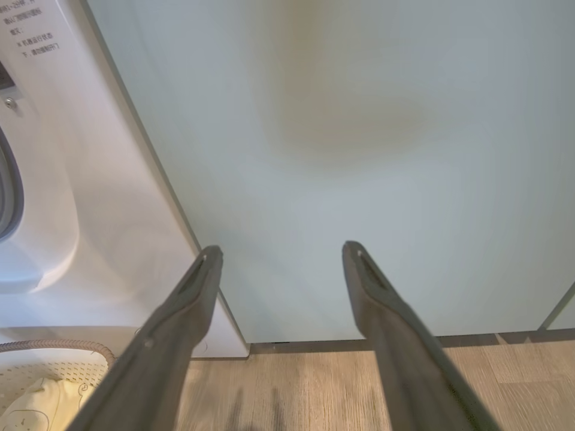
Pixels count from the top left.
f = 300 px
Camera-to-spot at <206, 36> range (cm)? roughly 17.7 cm
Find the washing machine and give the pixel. <81, 197>
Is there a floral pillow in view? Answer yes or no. no
